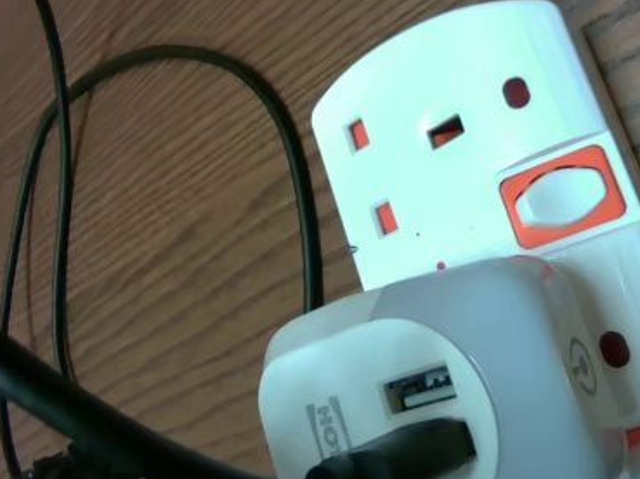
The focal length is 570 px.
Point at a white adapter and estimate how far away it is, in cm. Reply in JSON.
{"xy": [458, 344], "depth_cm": 8.7}
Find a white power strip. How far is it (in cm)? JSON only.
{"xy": [483, 169], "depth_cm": 12.0}
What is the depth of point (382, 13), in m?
0.164
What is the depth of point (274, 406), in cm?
11.1
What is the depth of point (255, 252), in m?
0.199
